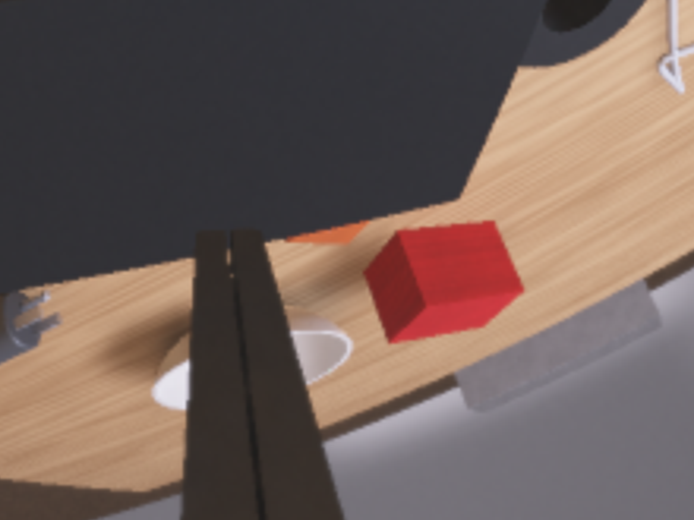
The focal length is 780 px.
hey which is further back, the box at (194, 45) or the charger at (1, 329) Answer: charger
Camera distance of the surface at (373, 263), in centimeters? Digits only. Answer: 44.9
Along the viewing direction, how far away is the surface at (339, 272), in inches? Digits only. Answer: 17.7
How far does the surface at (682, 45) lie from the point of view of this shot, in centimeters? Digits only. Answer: 35.6
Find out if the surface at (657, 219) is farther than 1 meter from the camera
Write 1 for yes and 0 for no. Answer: 0
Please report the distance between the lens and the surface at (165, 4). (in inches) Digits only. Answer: 6.5
